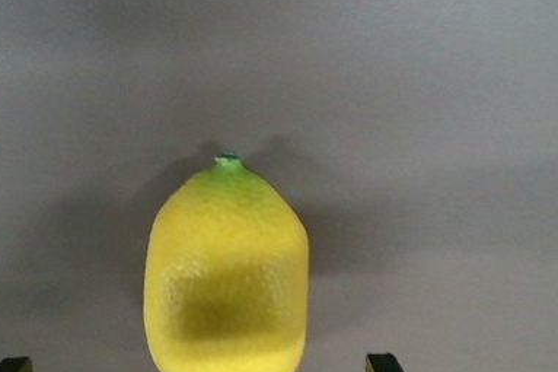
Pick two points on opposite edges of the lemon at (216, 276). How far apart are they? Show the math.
Physical size ≈ 5.6 cm
Edges: (144, 274), (308, 280)
Size in pixels = sqrt((308 - 144)^2 + (280 - 274)^2) = 164 px
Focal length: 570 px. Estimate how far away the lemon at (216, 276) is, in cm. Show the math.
Depth = focal length * physical size / size in pixels = 570 * 5.6 / 164 = 19.5 cm
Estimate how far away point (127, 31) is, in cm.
20.7
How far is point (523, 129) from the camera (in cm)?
20.8
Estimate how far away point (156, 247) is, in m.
0.192
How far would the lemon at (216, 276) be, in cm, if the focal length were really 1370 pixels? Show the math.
Depth = focal length * physical size / size in pixels = 1370 * 5.6 / 164 = 46.8 cm
